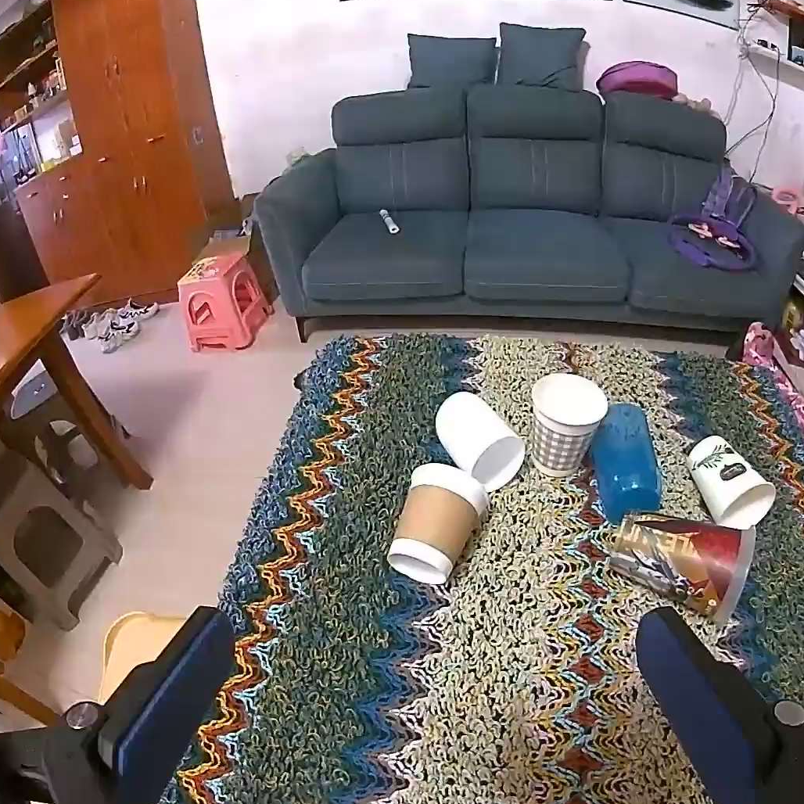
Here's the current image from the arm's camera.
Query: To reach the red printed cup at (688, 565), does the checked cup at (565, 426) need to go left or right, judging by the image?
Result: Right
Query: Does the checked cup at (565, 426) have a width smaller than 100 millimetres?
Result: Yes
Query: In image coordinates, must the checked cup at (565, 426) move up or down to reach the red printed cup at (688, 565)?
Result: Down
